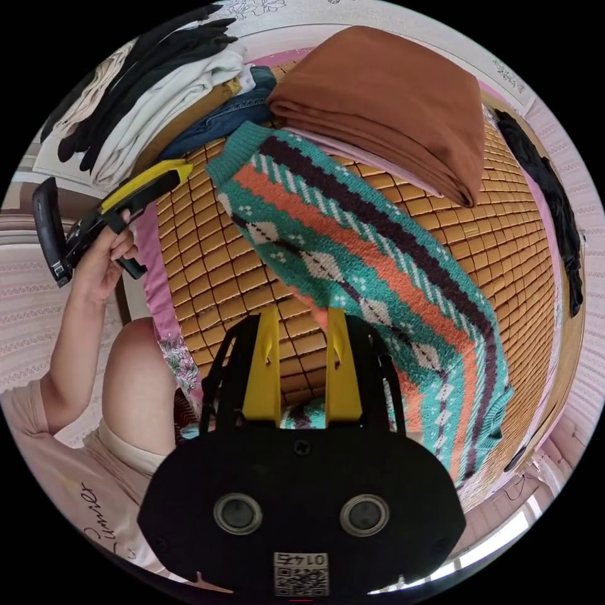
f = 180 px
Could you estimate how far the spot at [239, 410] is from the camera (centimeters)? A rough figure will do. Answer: 6
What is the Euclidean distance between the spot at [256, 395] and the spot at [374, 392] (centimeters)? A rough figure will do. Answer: 5
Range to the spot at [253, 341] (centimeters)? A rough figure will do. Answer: 9
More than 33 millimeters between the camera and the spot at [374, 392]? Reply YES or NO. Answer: YES
